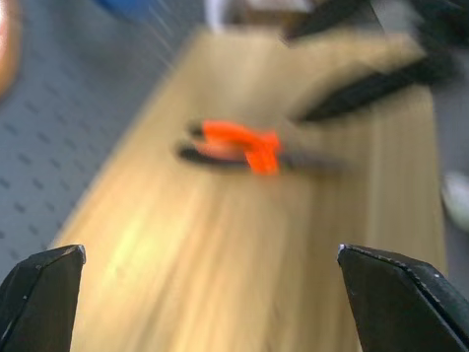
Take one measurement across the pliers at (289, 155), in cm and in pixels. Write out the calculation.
Real size: about 14.0 cm
Opposite edges: (191, 138), (346, 166)
Apparent size = sqrt((346 - 191)^2 + (166 - 138)^2) = 158 px
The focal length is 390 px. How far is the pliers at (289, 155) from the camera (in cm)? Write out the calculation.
Depth = focal length * real size / apparent size = 390 * 14.0 / 158 = 34.6 cm
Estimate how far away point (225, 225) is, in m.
0.307
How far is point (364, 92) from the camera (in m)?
0.211
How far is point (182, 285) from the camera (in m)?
0.278
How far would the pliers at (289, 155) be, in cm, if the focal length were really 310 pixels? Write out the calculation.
Depth = focal length * real size / apparent size = 310 * 14.0 / 158 = 27.5 cm
